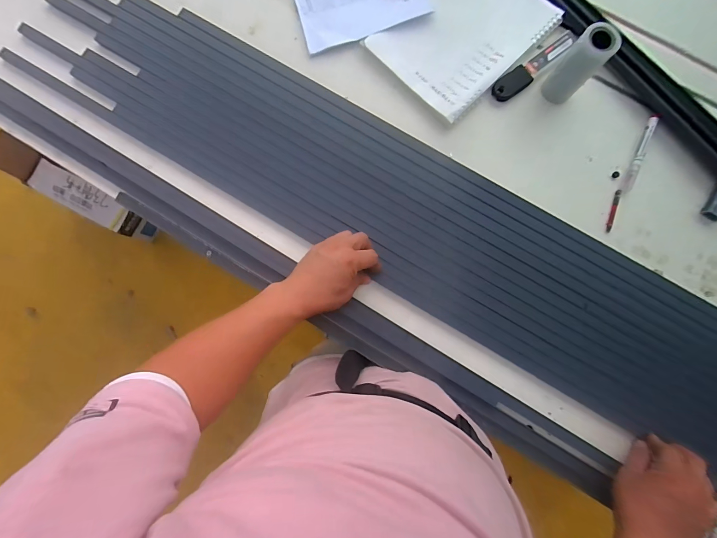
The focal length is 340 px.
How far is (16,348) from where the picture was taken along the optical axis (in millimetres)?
1436

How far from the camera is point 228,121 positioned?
1.752ft

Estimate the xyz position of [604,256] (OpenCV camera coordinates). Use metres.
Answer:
(0.376, -0.019, 0.520)

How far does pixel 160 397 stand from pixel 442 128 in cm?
49.8

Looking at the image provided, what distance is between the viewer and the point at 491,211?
0.543 metres

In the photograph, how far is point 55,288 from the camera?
4.888ft

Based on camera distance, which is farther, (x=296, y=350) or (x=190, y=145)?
(x=296, y=350)

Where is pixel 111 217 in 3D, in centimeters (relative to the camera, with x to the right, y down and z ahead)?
(-91.1, -19.0, 125.3)

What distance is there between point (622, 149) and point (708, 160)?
0.436 ft

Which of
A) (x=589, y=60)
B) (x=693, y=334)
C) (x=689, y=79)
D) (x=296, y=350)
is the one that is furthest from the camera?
(x=296, y=350)

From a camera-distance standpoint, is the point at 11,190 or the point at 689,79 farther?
the point at 11,190

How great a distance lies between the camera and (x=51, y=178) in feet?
4.090

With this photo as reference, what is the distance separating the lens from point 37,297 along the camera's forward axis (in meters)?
1.481

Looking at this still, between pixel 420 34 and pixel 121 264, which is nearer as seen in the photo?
pixel 420 34

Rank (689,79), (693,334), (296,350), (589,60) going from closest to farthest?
1. (589,60)
2. (693,334)
3. (689,79)
4. (296,350)

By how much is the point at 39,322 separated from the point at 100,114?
1.417 metres

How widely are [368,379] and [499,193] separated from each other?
13.98 inches

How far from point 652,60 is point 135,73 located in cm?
89.3

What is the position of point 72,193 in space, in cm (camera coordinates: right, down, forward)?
(-105.8, -27.8, 125.4)

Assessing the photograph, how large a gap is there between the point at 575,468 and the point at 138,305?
154.6cm

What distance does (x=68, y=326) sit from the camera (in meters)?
1.437

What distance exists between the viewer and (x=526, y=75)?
20.74 inches

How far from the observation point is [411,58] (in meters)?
0.531
